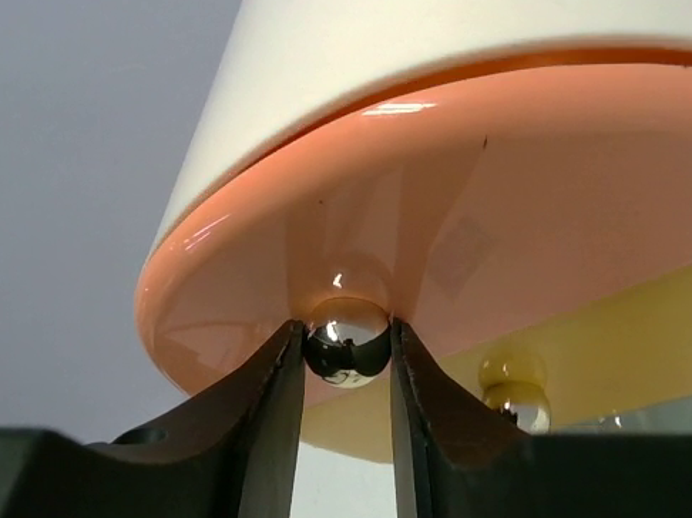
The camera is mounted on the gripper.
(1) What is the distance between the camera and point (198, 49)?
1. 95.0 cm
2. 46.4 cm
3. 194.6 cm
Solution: 2
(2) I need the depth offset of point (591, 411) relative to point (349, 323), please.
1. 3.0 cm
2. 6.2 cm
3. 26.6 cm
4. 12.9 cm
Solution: 2
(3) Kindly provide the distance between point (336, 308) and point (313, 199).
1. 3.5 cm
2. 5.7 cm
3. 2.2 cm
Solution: 1
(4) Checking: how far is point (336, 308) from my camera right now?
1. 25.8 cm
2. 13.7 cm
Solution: 2
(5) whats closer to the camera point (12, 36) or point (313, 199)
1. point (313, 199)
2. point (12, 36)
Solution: 1
